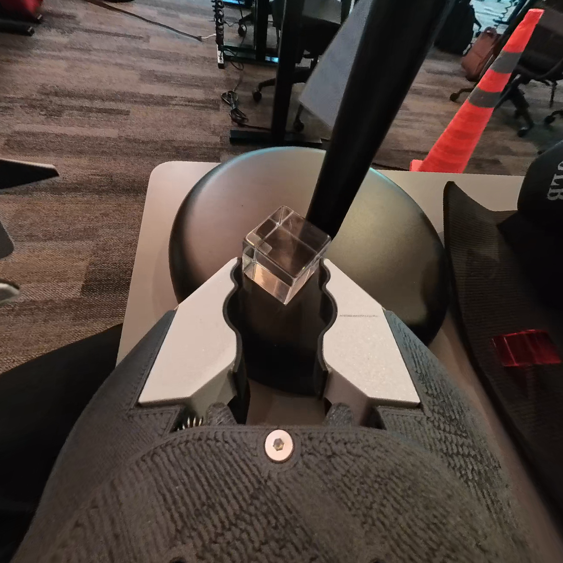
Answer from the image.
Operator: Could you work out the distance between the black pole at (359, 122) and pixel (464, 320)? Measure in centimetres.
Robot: Roughly 17.9 cm in a straight line.
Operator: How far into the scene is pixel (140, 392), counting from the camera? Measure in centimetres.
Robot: I'd estimate 6.4 cm.
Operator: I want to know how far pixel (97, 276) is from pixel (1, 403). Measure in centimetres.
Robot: My estimate is 76.3 cm.
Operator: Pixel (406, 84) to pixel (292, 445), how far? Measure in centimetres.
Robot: Somewhere around 14.2 cm.
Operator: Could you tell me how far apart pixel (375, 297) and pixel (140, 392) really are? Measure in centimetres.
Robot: It comes to 15.4 cm.
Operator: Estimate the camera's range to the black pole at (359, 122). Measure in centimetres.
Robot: 11.6 cm from the camera.
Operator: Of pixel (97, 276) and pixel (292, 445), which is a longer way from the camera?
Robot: Farther: pixel (97, 276)
